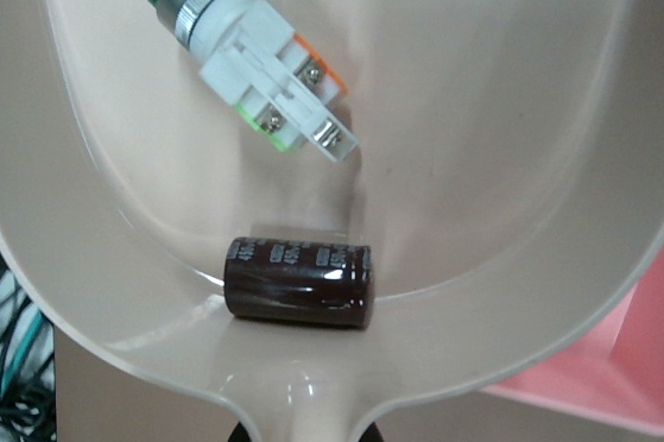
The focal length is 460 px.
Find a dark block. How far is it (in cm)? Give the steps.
Position in the image: (297, 283)
Edge pixels: (223, 275), (373, 288)
Span in pixels = √((373 − 223)² + (288 − 275)²) = 151 px
Actual span ≈ 5.6 cm
Depth = focal length × actual span ÷ span in pixels = 460 × 5.6 ÷ 151 = 17.1 cm
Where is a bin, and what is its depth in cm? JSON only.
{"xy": [624, 371], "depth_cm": 37.9}
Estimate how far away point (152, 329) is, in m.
0.156
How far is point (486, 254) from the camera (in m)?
0.183
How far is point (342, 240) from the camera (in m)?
0.187
